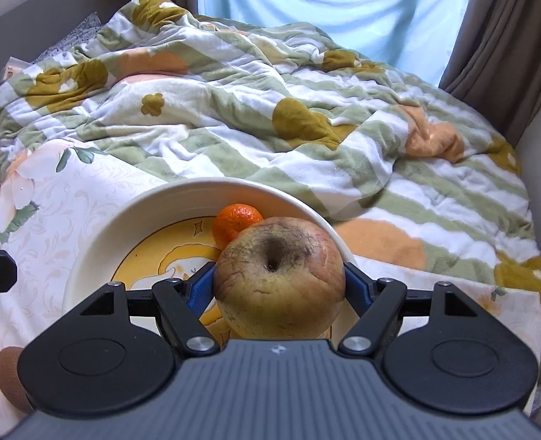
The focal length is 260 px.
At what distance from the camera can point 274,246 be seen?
118 mm

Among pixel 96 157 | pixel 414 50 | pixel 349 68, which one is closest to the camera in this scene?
pixel 96 157

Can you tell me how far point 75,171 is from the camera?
0.23 metres

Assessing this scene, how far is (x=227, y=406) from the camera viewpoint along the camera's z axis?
4.0 centimetres

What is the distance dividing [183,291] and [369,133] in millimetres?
500

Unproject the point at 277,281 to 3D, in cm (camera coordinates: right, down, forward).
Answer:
(0.3, 2.5, 10.7)

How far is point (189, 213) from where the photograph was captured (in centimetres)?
19.8

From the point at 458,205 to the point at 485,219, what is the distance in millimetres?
79

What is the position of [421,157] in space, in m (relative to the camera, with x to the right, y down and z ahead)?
(0.367, -0.147, 0.559)

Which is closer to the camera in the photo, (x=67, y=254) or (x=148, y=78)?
(x=67, y=254)

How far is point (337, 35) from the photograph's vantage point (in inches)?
39.40

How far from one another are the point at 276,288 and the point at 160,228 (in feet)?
0.41

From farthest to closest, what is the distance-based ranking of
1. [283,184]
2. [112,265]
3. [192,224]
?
[283,184] > [192,224] > [112,265]

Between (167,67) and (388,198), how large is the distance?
26.37 inches

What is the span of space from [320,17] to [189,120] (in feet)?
3.03

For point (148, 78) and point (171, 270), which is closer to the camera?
point (171, 270)

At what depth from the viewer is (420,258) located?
1.166 feet

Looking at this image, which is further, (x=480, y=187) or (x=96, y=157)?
(x=480, y=187)

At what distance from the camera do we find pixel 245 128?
54.8cm

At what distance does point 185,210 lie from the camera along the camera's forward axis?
0.644 feet

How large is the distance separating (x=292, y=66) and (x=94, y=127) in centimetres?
60.7

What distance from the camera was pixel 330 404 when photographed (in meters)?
0.04

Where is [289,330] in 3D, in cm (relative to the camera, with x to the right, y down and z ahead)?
(0.8, 4.5, 10.3)
